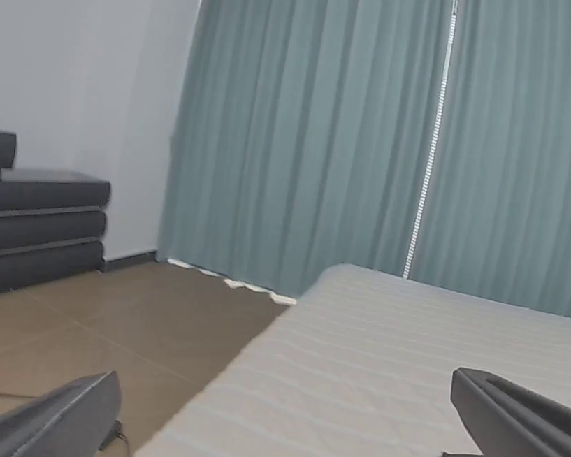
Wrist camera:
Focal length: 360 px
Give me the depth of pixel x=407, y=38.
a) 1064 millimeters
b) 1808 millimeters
b
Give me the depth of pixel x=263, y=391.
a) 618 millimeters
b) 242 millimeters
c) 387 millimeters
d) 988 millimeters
a
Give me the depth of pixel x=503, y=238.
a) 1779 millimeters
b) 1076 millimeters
a
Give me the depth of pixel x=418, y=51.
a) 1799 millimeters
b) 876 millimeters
a
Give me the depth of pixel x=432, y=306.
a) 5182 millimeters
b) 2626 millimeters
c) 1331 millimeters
c
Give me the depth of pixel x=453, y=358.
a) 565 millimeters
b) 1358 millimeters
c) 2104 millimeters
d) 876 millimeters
d
